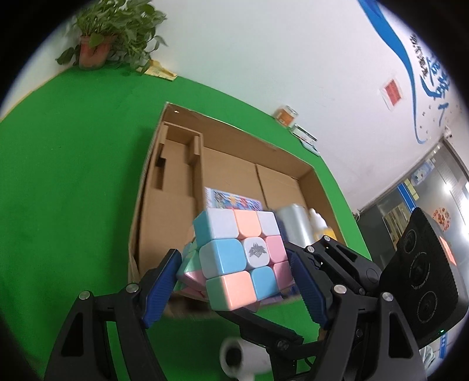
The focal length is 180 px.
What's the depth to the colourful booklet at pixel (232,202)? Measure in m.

roughly 0.304 metres

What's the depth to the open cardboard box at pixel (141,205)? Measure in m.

roughly 0.186 metres

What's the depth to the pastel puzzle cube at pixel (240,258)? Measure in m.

roughly 0.100 metres

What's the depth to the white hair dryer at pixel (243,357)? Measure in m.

roughly 0.159 metres

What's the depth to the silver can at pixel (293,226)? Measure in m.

roughly 0.297 metres

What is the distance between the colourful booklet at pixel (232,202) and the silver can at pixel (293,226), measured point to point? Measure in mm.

roughly 113 millimetres

